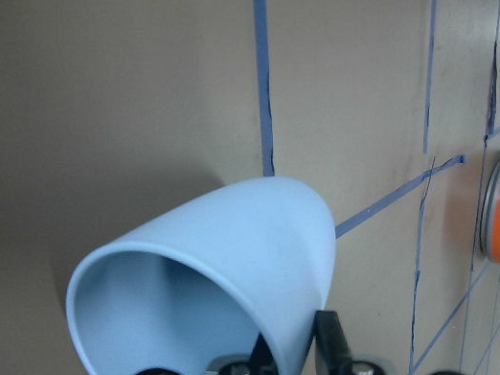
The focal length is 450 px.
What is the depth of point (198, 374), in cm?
18.0
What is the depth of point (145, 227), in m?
0.136
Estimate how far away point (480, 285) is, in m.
0.757
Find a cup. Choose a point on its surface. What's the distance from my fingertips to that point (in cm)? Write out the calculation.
Where the fingertips would meet: at (298, 335), depth ≈ 15.9 cm
Cup: at (232, 267), depth ≈ 13.0 cm
Forward = object depth − fingertip depth = 13.0 − 15.9 = -2.9 cm
Right of the fingertips ≈ -2.1 cm
Down from the fingertips ≈ -2.7 cm
Straight-line distance = √(forward² + right² + down²) = √((-2.9)² + (-2.1)² + (-2.7)²) = 4.5 cm
